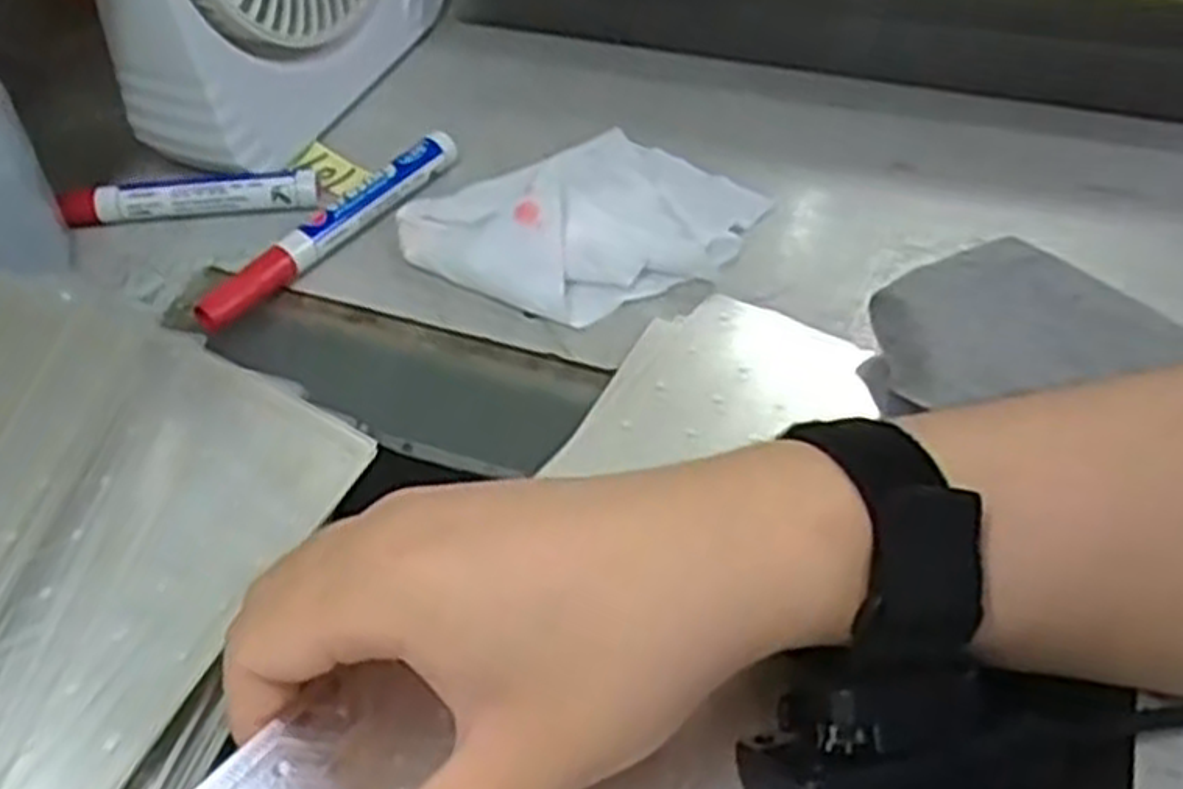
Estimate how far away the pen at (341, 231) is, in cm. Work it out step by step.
Edge pixels: (199, 325), (452, 140)
Real size across the view ~ 13.0 cm
Apparent size = sqrt((452 - 199)**2 + (325 - 140)**2) = 313 px
Focal length ~ 1090 px
Depth = focal length * real size / apparent size = 1090 * 13.0 / 313 = 45.3 cm
